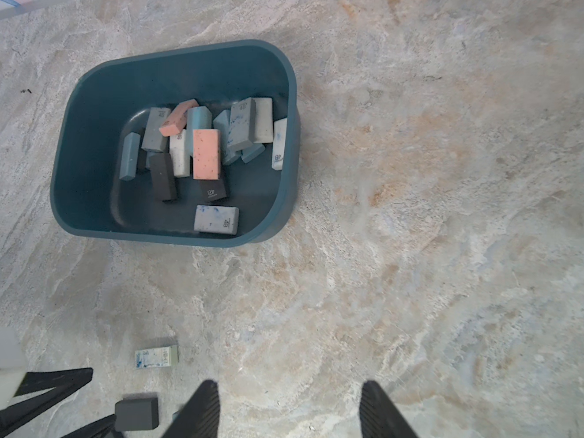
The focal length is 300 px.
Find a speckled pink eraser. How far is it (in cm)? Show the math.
Location: (176, 120)
Opposite edges: (165, 136), (192, 99)
Apparent size = √((192 − 165)² + (136 − 99)²) = 46 px
Real size ≈ 4.7 cm
Depth = focal length × real size ÷ apparent size = 300 × 4.7 ÷ 46 = 30.7 cm
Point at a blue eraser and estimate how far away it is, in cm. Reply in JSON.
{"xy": [132, 138], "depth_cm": 31.3}
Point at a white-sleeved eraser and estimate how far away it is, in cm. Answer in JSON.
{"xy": [215, 220], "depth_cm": 29.3}
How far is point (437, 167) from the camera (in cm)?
25.4
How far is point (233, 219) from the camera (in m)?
0.287
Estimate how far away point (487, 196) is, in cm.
24.0
